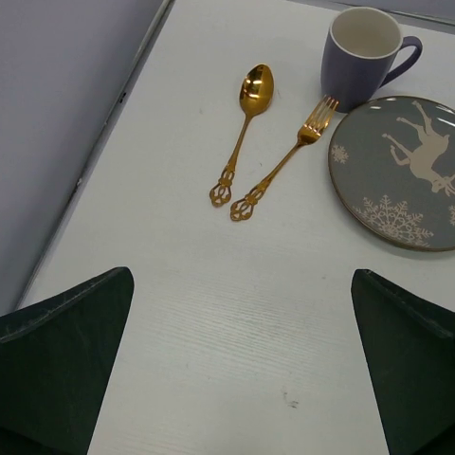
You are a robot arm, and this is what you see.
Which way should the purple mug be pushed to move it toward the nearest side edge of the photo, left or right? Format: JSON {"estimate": "right"}
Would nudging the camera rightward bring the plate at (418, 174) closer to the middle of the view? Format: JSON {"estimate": "yes"}
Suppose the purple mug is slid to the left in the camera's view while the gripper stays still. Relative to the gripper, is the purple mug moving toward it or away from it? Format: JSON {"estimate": "toward it"}
